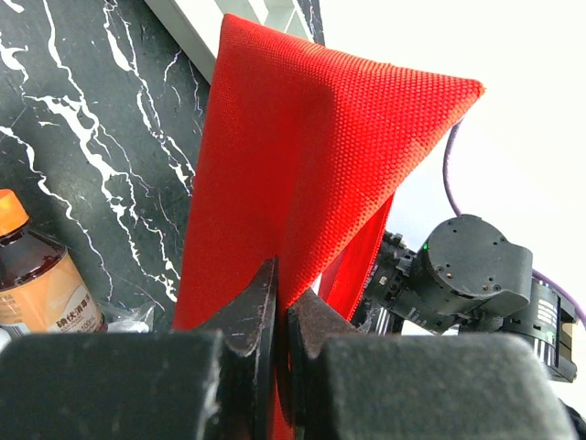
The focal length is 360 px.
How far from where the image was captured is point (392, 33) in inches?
20.05

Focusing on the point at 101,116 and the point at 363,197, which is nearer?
the point at 363,197

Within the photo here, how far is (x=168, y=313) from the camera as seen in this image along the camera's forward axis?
315 millimetres

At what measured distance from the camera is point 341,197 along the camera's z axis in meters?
0.09

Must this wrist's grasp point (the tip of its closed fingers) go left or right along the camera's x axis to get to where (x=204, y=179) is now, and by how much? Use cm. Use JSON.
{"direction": "left", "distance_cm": 3.6}

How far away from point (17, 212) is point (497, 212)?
24.71 inches

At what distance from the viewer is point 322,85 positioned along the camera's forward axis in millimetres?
104

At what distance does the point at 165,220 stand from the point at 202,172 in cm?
15.0

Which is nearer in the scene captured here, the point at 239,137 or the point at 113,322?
the point at 239,137

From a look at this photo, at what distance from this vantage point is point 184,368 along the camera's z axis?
0.104 ft

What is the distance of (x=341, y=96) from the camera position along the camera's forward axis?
9.7 centimetres

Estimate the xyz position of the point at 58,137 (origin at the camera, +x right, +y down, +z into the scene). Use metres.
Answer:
(-0.141, -0.053, 0.219)

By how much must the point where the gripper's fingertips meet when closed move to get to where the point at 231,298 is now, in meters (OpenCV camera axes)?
(-0.022, 0.013, 0.004)

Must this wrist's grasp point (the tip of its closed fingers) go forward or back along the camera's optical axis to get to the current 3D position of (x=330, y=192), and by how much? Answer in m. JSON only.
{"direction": "back", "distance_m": 0.055}

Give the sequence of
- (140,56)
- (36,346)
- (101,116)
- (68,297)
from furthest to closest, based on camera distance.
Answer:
(140,56)
(101,116)
(68,297)
(36,346)

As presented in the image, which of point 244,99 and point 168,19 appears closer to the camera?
point 244,99

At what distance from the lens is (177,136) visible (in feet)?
0.99

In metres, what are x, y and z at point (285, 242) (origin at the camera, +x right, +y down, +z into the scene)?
(0.000, 0.006, 0.109)

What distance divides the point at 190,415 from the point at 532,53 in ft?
1.90

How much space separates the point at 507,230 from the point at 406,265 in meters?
0.39

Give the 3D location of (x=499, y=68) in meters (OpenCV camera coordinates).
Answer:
(0.285, -0.206, 0.474)

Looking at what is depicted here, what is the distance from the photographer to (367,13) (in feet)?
1.67

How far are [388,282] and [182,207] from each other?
190 millimetres

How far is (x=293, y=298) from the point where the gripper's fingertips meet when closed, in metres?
0.05

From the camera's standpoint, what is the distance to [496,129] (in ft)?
1.70

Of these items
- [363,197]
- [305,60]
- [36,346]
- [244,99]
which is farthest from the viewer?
[244,99]

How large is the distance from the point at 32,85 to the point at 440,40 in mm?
487
